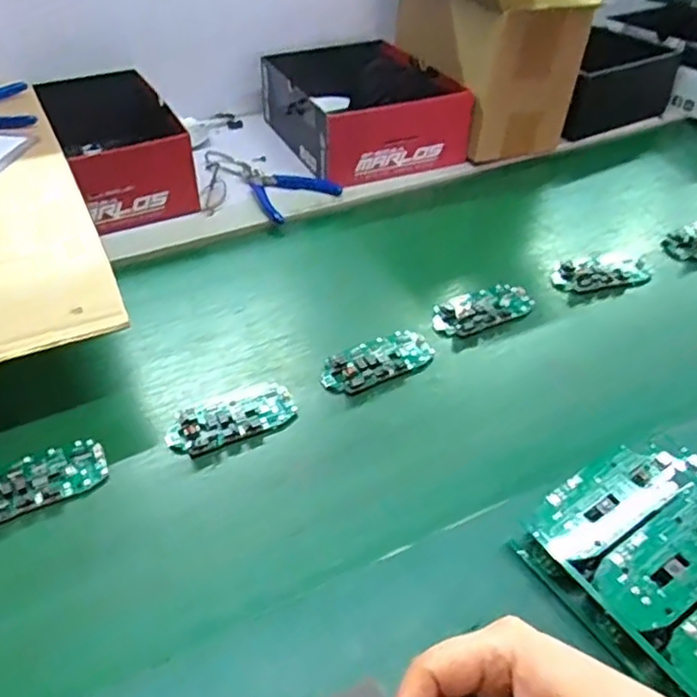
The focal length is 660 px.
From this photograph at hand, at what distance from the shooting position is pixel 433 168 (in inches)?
31.53

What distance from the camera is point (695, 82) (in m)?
0.88

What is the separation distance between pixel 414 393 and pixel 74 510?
0.892 feet

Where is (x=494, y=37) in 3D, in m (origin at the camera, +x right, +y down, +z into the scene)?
(0.154, -0.330, 0.703)

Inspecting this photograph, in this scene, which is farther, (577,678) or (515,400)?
(515,400)

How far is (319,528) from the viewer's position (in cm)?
44.8

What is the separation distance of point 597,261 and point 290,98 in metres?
0.41

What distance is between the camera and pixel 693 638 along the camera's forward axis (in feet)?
1.20

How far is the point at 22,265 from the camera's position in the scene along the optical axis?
0.50 m

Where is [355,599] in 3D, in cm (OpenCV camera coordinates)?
(0.4, 15.5, 40.9)

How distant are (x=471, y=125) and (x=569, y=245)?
0.19m

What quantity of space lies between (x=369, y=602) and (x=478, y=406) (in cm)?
20.1

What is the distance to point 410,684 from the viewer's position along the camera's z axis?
11.16 inches

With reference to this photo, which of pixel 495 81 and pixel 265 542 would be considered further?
pixel 495 81

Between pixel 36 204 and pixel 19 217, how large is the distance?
19mm

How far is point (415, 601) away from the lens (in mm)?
410

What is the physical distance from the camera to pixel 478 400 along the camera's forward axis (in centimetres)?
55.3

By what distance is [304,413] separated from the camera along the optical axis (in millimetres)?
519

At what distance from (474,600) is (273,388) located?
0.22m

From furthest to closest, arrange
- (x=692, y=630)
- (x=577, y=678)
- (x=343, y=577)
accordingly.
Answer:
(x=343, y=577), (x=692, y=630), (x=577, y=678)

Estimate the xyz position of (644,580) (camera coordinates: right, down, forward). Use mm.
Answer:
(168, 132, 388)

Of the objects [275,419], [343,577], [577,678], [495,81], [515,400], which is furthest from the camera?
[495,81]

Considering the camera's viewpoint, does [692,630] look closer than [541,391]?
Yes
